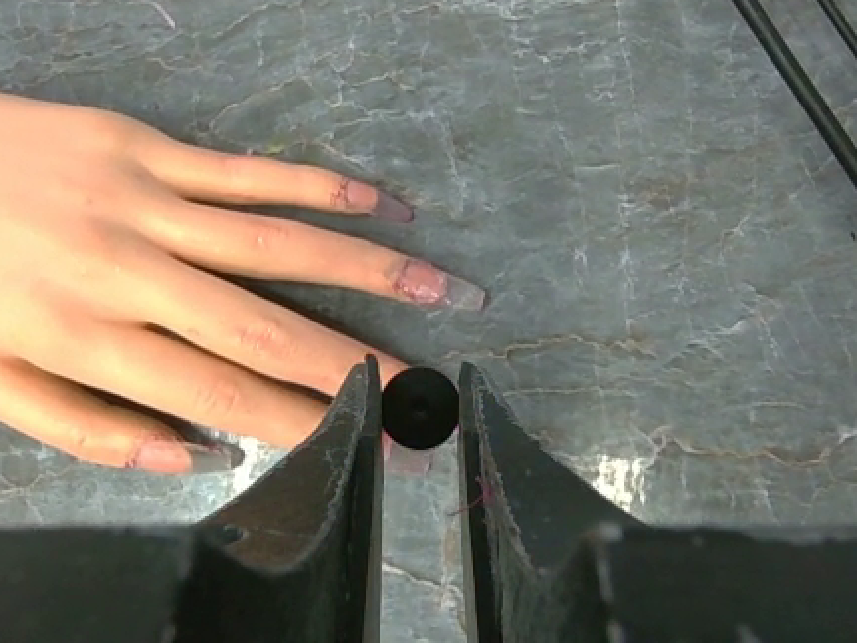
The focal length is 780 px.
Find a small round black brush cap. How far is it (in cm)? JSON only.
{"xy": [420, 401], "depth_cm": 13.7}
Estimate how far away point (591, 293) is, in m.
0.211
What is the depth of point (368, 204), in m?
0.214
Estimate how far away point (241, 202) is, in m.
0.209
